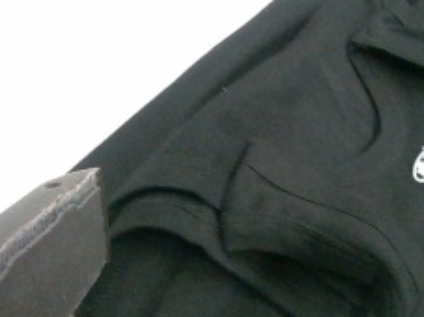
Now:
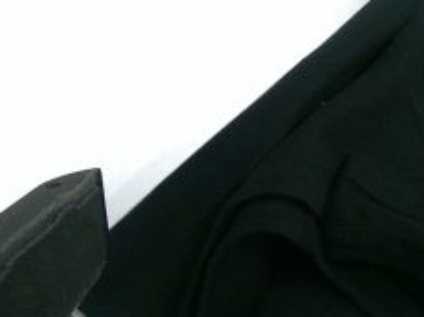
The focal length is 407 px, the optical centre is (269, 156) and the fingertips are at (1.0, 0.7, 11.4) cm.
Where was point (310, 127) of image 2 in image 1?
[208, 114]
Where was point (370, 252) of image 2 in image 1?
[268, 241]
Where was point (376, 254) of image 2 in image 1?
[274, 242]
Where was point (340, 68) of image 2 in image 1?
[253, 50]
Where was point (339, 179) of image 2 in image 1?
[239, 167]
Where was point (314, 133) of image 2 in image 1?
[211, 120]
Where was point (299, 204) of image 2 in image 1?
[190, 196]
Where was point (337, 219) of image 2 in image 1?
[234, 209]
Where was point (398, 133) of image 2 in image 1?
[314, 114]
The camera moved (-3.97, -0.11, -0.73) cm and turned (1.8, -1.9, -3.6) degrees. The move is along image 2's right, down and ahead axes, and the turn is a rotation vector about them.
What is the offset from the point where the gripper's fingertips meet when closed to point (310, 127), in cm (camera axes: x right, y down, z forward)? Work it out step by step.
Match in image 1: (208, 114)
Lens distortion: small
Corrected for the turn = (208, 114) rotated by (-1.8, 1.9, 3.6) degrees = (224, 124)
Disparity in x = 224 - 310 = -86 px
Pixels from centre = 224 - 269 = -45 px
Depth = (focal length · move right - pixels from centre · move ahead) / disparity = (407 · (-3.97) - (-45) · (-0.73)) / (-86) = (-1615.79 - 32.85) / (-86) = -1648.64 / (-86) = 19.2 cm
Right of the camera = (x - centre x) · depth / focal length = (310 - 269) · 19.2 / 407 = 1.9 cm
Down from the camera = (y - centre y) · depth / focal length = (127 - 156) · 19.2 / 407 = -1.4 cm
Offset = (right, down, depth) - fingertips = (1.9, -1.4, 19.2) - (1.0, 0.7, 11.4) = (0.9, -2.1, 7.8) cm
Would closing now pinch that exact spot? no
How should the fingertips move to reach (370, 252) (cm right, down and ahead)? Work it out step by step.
Match in image 1: (268, 241)
Lens distortion: small
Corrected for the turn = (268, 241) rotated by (-1.8, 1.9, 3.6) degrees = (276, 255)
Disparity in x = 276 - 370 = -94 px
Pixels from centre = 276 - 269 = 7 px
Depth = (focal length · move right - pixels from centre · move ahead) / disparity = (407 · (-3.97) - 7 · (-0.73)) / (-94) = (-1615.79 - (-5.11)) / (-94) = -1610.68 / (-94) = 17.1 cm
Right of the camera = (x - centre x) · depth / focal length = (370 - 269) · 17.1 / 407 = 4.2 cm
Down from the camera = (y - centre y) · depth / focal length = (252 - 156) · 17.1 / 407 = 4.0 cm
Offset = (right, down, depth) - fingertips = (4.2, 4.0, 17.1) - (1.0, 0.7, 11.4) = (3.2, 3.3, 5.7) cm
Would closing now pinch that exact spot? no
